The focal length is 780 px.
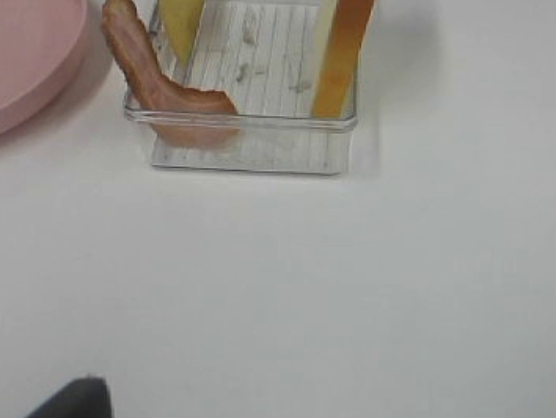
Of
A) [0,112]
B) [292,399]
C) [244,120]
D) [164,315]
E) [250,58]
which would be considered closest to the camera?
[292,399]

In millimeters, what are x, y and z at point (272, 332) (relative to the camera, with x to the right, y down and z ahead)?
(-3, 64, 405)

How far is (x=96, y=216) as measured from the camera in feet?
1.513

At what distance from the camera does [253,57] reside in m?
0.550

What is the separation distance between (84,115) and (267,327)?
20.2cm

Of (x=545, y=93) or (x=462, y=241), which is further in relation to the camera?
(x=545, y=93)

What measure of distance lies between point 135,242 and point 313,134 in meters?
0.118

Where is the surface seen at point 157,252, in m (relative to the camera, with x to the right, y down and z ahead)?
(-0.067, 0.024, 0.442)

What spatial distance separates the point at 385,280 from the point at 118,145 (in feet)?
0.628

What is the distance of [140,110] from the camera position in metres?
0.449

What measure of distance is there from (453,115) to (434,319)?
6.24 inches

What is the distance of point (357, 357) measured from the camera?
393 millimetres

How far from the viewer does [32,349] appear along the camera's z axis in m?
0.404

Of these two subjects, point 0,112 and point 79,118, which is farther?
point 79,118

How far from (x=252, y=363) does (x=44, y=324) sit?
0.361 ft

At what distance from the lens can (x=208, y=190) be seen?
1.545 ft

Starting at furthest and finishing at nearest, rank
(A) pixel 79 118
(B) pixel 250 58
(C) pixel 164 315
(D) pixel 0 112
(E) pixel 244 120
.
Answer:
1. (B) pixel 250 58
2. (A) pixel 79 118
3. (D) pixel 0 112
4. (E) pixel 244 120
5. (C) pixel 164 315

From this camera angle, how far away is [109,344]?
1.326ft

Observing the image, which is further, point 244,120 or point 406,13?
point 406,13

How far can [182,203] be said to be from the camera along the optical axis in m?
0.465

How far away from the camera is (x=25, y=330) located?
1.350 feet

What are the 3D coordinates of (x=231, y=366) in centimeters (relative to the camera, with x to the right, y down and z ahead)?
(-2.3, 7.9, 39.3)
